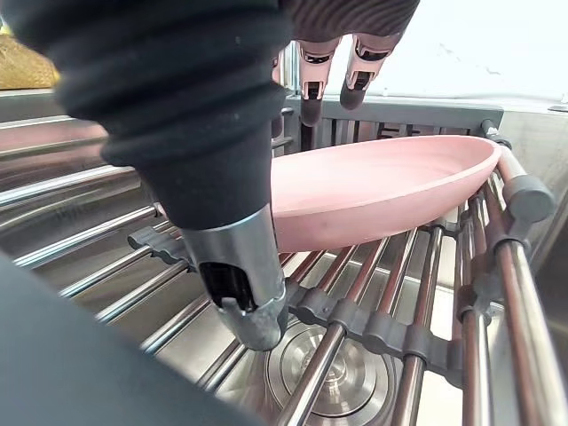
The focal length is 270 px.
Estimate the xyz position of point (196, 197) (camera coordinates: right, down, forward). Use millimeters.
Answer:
(-17, -5, 56)

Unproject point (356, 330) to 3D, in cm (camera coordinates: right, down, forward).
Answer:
(3.4, 4.5, 11.3)

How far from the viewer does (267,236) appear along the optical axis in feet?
0.229

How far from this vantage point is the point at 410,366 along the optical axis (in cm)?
9.8

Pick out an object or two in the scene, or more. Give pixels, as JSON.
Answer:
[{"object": "shallow pink dish", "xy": [381, 183]}, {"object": "steel-barred drying rack", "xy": [527, 190]}]

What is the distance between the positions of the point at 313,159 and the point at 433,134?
0.632 feet

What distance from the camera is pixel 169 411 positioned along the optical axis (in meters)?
0.047

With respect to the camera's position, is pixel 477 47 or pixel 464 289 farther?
pixel 477 47

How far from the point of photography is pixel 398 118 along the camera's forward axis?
386 mm

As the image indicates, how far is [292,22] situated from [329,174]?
233mm

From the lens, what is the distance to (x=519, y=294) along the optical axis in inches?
2.72

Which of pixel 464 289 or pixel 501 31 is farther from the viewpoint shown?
pixel 501 31

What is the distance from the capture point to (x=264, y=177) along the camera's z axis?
6.2cm

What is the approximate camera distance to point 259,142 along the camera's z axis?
0.055 meters

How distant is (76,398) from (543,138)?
1.525 feet

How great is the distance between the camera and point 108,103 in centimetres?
4.3

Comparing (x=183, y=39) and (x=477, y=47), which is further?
(x=477, y=47)

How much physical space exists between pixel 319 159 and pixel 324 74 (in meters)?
0.142
